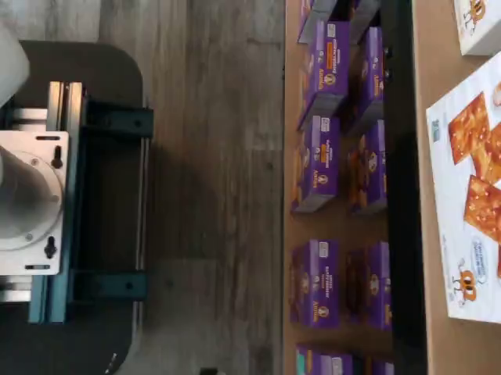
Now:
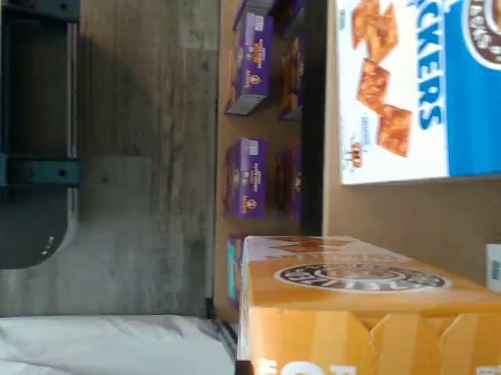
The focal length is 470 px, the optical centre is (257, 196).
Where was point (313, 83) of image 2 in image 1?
[401, 197]
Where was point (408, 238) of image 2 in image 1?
out of view
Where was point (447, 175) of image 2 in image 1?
out of view
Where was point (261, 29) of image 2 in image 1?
[327, 130]
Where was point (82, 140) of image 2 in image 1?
[149, 244]
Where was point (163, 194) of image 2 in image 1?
[229, 298]
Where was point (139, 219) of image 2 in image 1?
[204, 325]
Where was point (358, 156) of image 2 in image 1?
[471, 287]
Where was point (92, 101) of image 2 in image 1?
[160, 206]
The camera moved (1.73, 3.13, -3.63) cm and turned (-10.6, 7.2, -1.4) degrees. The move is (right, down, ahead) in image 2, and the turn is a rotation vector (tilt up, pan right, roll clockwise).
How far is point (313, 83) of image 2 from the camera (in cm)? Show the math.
Match in image 1: (401, 197)
Lens distortion: small
With the camera's turn undone = (401, 197) rotated by (10.6, -7.2, 1.4) degrees = (341, 113)
Parallax in y = 113 - 83 = 30 px
Pixels from centre = 113 - 196 = -83 px
Depth = (focal length * move down - pixels from centre * move ahead) / parallax = (470 * 3.13 - (-83) * (-3.63)) / 30 = (1471.1 - 301.29) / 30 = 1169.81 / 30 = 39.0 cm
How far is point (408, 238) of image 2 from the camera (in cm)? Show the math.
Match in image 1: out of view, so can't triangulate
Depth ≈ 37.5 cm
